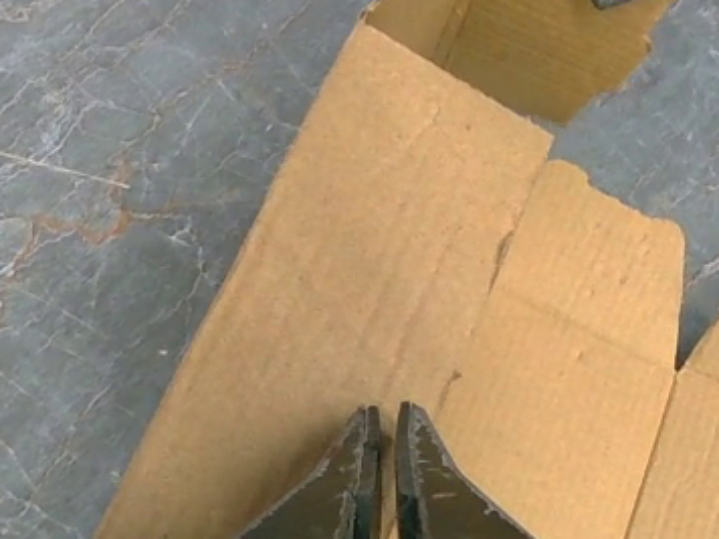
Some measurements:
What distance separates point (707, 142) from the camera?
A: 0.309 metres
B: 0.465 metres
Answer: A: 0.309 metres
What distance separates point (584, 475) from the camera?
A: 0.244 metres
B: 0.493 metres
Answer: A: 0.244 metres
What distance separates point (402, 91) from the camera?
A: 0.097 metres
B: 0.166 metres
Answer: B: 0.166 metres
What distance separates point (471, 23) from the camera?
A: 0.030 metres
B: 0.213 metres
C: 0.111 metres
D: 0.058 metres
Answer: B: 0.213 metres
